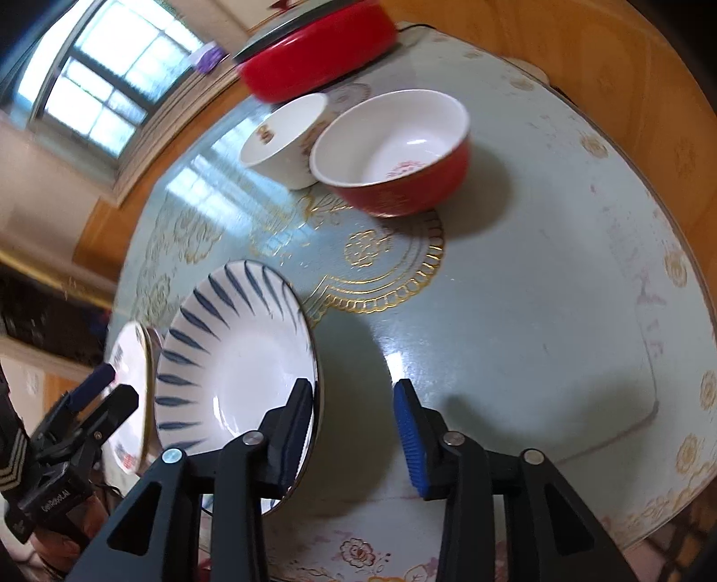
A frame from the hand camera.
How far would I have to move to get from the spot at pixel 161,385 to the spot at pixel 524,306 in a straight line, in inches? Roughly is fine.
roughly 11 in
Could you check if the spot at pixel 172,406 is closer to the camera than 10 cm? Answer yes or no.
no
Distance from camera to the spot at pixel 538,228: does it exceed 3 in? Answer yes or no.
yes
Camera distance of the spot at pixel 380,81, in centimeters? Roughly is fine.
It's about 31 cm away.
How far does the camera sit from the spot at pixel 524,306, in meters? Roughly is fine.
0.15 m.
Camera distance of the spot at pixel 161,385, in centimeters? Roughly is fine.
It's 19 cm away.
